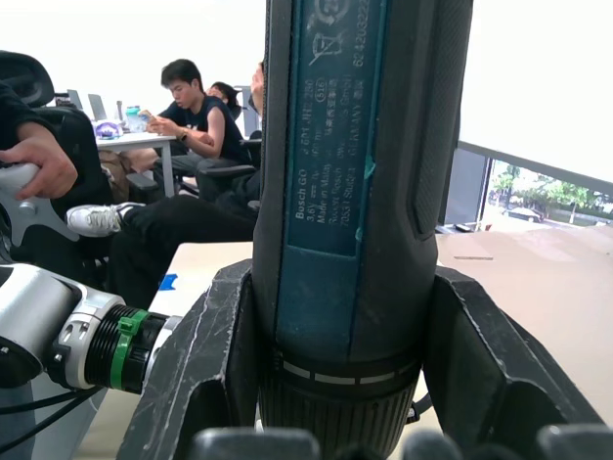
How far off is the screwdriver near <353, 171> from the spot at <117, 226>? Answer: 1355 mm
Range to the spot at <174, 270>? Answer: 533 mm
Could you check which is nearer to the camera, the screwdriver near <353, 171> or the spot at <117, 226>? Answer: The screwdriver near <353, 171>
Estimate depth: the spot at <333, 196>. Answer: 63 mm
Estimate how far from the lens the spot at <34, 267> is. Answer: 273 mm
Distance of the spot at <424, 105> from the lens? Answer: 60 mm
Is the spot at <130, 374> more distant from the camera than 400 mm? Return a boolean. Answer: False
